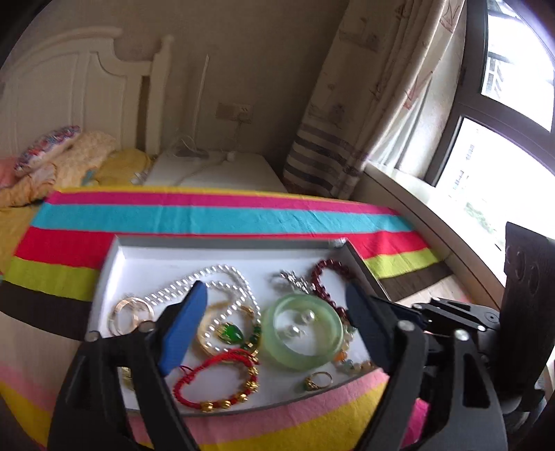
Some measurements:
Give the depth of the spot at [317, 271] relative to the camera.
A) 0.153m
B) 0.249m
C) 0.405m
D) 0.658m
B
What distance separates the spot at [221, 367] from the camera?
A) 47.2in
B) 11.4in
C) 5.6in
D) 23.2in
C
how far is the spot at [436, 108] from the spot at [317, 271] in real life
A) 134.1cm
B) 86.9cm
B
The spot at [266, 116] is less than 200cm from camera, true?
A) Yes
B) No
A
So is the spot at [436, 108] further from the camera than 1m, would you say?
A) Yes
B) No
B
